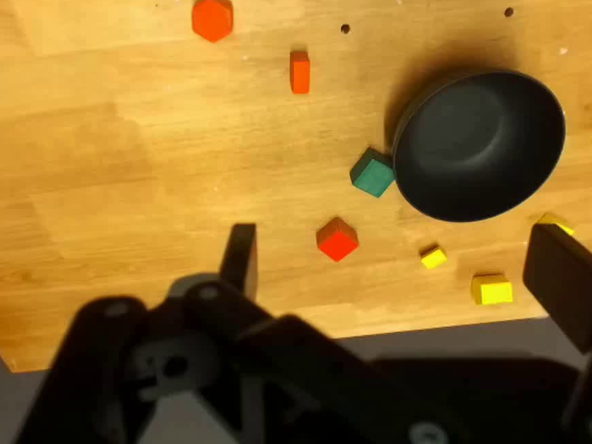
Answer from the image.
### Which direction in the image, down or up, should the bowl at pixel (476,147) be moved toward the red cube at pixel (338,240)?
Down.

### Is the bowl at pixel (476,147) narrow enough for the jaws at an opening of 11 centimetres? Reply YES or NO.
NO.

### Can you tell me if the bowl at pixel (476,147) is right or left of the red cube at pixel (338,240) in this shot?
Right.

